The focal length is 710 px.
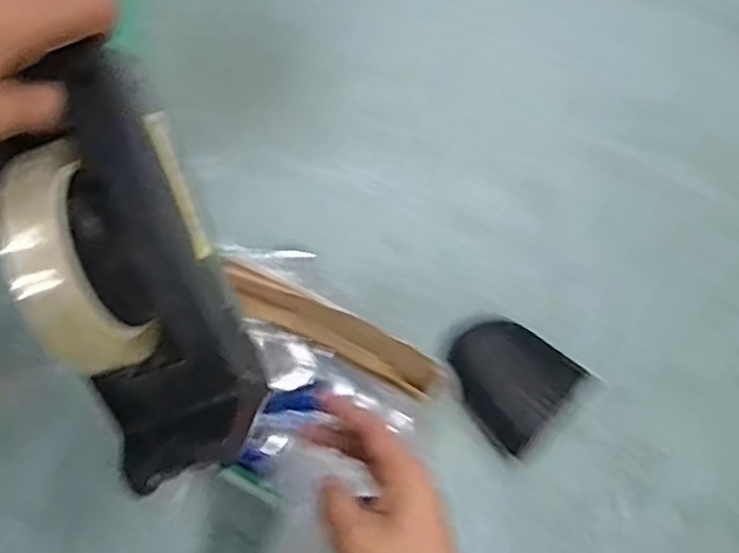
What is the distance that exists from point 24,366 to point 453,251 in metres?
0.407

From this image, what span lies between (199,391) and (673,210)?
0.616 m

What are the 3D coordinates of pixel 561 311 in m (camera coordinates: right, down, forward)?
(0.173, 0.031, 0.684)

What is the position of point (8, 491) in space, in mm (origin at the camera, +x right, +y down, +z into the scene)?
(-274, 164, 513)

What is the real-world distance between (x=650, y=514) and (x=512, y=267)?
239mm

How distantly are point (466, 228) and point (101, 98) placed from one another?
0.494 meters

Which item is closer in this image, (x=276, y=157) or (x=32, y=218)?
(x=32, y=218)

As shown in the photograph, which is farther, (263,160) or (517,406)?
(263,160)

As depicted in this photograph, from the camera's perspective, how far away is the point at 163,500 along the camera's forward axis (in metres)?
0.526

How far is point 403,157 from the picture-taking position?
763 mm

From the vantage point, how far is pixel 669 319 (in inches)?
27.65

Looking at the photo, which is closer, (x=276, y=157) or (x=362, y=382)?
(x=362, y=382)

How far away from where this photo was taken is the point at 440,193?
0.750 meters

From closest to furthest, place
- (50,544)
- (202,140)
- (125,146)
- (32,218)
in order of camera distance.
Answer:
(32,218), (125,146), (50,544), (202,140)

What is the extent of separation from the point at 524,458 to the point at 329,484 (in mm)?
257

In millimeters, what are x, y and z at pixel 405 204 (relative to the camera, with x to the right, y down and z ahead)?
(34, -74, 728)

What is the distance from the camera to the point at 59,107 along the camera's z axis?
27.2 centimetres

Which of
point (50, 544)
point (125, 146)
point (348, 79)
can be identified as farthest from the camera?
point (348, 79)

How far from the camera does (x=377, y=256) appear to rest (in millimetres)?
675

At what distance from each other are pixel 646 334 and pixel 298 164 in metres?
0.362

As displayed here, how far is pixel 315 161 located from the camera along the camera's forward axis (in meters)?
0.718

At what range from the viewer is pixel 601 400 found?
2.049ft

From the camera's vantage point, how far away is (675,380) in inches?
25.93
